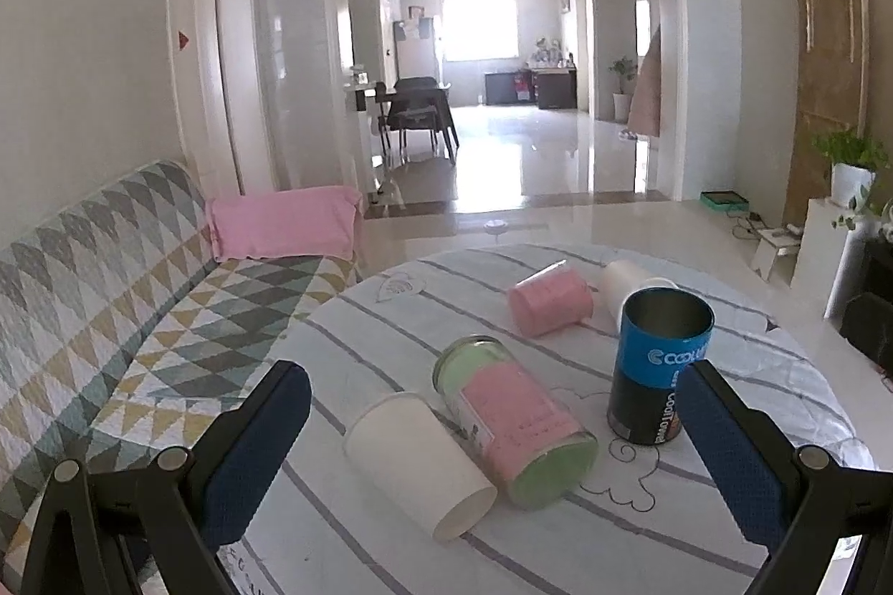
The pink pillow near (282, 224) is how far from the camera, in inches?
56.4 inches.
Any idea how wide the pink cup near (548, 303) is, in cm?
8.3 centimetres.
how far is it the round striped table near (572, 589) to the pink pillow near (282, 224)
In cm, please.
148.4 centimetres.
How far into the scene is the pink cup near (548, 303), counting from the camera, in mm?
421 millimetres.
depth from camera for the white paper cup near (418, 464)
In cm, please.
23.5 centimetres.
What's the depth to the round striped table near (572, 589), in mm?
193 millimetres.
